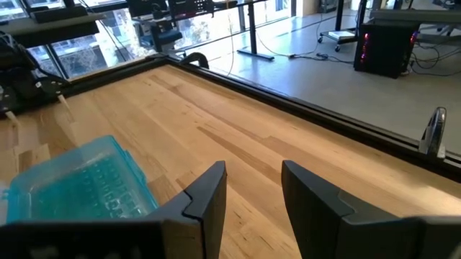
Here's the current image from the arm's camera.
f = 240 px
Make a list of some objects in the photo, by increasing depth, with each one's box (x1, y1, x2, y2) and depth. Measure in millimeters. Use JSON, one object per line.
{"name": "teal plastic box", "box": [6, 136, 158, 223], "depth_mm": 335}
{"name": "black computer tower", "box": [354, 21, 418, 78], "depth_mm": 2357}
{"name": "office chair", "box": [133, 19, 183, 53], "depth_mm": 3085}
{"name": "standing desk", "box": [166, 0, 274, 60], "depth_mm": 3412}

